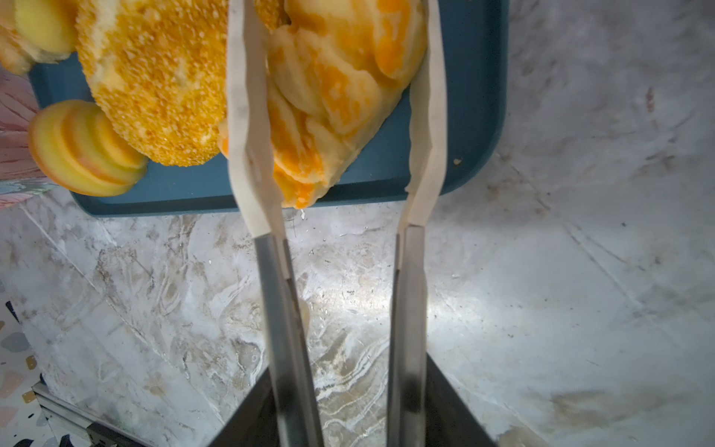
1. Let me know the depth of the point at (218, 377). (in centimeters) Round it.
About 26 cm
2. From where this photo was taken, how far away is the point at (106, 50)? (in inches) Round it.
About 4 in
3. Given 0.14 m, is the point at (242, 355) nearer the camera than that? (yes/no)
No
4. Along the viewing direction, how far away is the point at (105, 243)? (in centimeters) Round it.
About 28 cm
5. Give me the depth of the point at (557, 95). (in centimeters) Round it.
About 11 cm
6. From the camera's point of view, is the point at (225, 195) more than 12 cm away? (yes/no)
Yes
